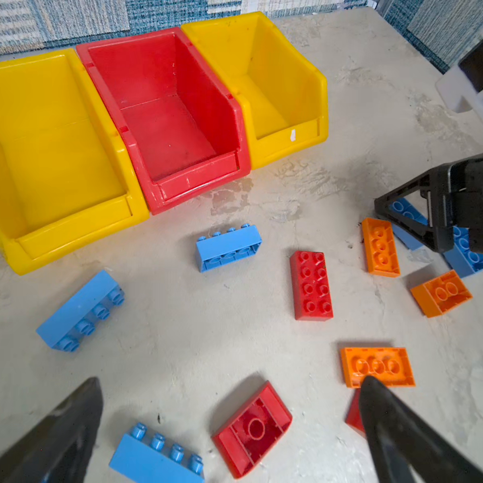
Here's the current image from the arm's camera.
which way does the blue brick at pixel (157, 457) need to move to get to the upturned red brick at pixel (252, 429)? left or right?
right

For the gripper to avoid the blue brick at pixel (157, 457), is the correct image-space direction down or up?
up

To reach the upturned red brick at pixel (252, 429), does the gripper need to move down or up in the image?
down

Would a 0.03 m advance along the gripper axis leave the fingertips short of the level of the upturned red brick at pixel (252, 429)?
yes

